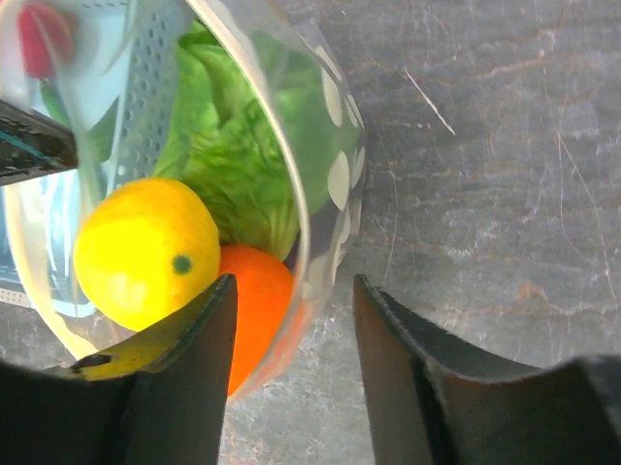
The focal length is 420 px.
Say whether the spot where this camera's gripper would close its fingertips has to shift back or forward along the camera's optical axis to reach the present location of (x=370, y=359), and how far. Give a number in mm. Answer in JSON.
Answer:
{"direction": "back", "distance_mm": 33}

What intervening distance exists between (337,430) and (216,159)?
0.865ft

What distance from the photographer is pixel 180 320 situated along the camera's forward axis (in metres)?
0.10

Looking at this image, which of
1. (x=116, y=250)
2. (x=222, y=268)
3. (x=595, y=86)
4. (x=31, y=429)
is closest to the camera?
(x=31, y=429)

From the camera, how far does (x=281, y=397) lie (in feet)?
1.18

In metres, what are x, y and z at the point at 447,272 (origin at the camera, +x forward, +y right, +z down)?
(0.333, 0.108, 0.032)

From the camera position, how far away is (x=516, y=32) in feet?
1.08

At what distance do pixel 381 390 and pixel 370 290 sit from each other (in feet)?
0.11

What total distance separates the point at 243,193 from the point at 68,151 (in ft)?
0.23

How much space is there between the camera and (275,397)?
362mm

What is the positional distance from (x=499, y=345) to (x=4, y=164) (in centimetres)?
32.7

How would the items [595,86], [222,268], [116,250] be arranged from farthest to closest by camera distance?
1. [595,86]
2. [222,268]
3. [116,250]

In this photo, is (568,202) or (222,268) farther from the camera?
(568,202)

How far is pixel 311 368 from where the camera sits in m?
0.36

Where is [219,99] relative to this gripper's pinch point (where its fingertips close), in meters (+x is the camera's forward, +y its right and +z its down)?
(0.035, -0.035, -0.076)

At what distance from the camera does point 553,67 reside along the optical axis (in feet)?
1.05

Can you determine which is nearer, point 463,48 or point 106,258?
point 106,258

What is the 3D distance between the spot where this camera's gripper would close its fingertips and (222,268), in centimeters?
3.6

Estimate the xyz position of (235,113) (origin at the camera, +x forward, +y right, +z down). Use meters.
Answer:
(0.184, -0.033, -0.052)

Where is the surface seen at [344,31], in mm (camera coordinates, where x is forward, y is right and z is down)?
(362, 29, -174)

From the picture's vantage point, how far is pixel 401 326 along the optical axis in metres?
0.10

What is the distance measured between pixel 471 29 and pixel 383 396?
0.33 m

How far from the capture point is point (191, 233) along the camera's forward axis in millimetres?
150

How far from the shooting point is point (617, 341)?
30.3 cm

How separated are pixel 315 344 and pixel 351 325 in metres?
0.04

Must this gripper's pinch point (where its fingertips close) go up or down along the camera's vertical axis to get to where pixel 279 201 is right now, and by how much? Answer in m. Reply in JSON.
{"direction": "up", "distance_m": 0.031}

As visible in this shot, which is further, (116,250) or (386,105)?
(386,105)
